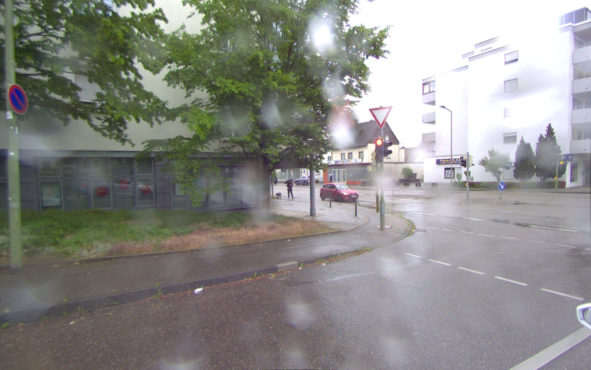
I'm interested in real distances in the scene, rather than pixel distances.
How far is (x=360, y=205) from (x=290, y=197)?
309 inches

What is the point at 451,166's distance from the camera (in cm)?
4124

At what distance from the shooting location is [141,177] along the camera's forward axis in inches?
439

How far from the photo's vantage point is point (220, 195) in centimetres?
1283

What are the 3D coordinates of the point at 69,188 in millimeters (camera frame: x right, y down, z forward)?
(-7595, 49, 10071)

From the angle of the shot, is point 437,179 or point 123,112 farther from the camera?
point 437,179

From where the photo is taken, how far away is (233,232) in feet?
24.6

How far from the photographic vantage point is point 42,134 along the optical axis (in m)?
9.36

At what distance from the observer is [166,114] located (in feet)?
25.3

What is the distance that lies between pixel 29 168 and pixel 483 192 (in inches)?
1140

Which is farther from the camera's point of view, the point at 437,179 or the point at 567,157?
the point at 437,179

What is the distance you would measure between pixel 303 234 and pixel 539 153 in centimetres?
3077

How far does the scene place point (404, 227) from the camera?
35.8ft

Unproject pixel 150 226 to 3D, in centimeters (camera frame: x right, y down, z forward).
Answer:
(-349, 89, 718)

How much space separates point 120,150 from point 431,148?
138 ft

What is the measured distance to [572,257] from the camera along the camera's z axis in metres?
6.79

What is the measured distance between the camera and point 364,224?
11375 mm

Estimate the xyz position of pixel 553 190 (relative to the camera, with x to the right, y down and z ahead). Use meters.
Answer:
(21.72, 0.22, 25.75)

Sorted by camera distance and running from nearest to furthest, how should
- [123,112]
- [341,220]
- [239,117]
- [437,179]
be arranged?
[123,112]
[239,117]
[341,220]
[437,179]

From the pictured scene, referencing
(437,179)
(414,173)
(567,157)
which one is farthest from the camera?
(414,173)

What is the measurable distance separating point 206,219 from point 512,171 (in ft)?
105

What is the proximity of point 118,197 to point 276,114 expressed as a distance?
6871mm

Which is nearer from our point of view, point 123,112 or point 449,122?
point 123,112
